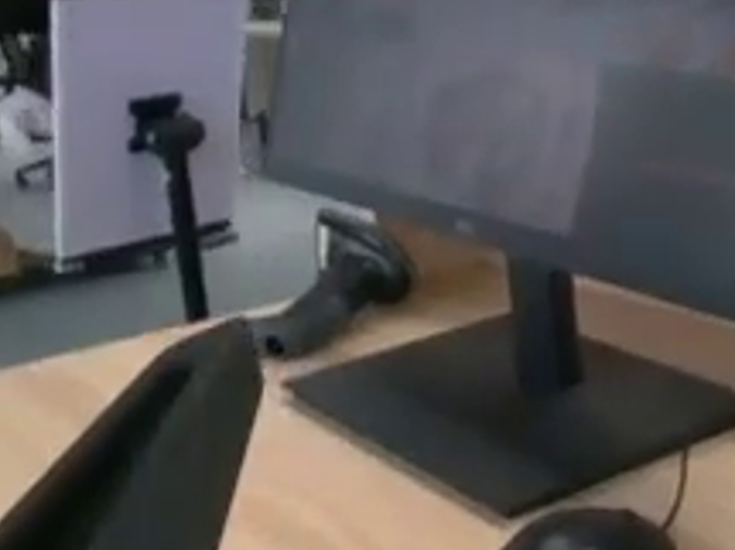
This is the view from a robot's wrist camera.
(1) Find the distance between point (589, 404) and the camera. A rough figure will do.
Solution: About 25 in.
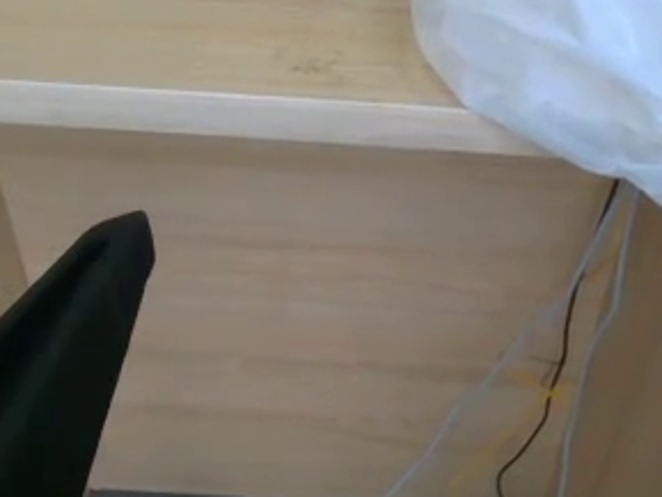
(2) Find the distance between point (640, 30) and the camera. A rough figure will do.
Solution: About 9 in.
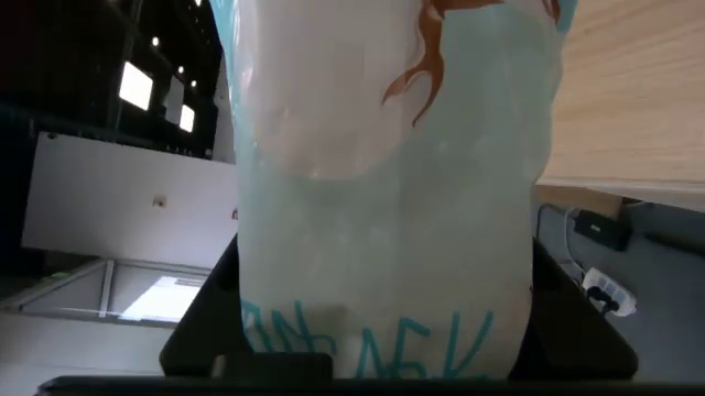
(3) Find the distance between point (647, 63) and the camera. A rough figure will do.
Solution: About 10 in.
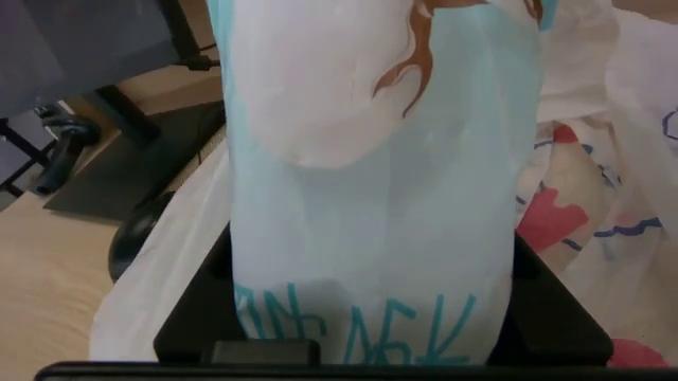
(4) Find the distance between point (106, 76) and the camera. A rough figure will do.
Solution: About 11 in.
